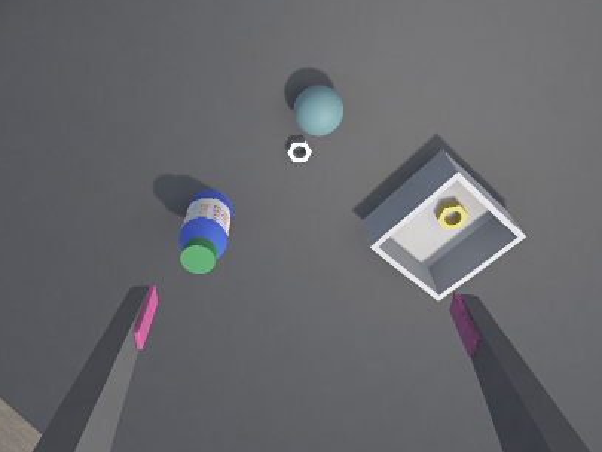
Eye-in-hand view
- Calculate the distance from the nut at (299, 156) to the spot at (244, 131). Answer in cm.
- 5.6 cm.
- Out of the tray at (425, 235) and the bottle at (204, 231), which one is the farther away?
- The tray.
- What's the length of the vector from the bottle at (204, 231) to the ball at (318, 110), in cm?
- 14.3 cm.
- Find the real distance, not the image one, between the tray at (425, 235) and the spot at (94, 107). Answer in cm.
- 34.8 cm.
